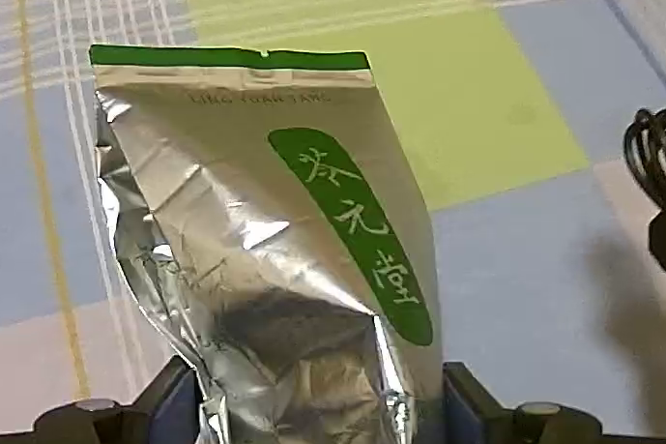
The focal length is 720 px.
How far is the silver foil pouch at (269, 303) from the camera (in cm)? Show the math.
True size ≈ 6.0 cm
Opposite edges: (147, 314), (436, 290)
Size in pixels = sqrt((436 - 147)^2 + (314 - 290)^2) = 290 px
Depth = focal length * true size / size in pixels = 720 * 6.0 / 290 = 14.9 cm
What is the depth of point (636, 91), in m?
0.334
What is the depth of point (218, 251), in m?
0.142
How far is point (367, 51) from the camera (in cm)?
31.8
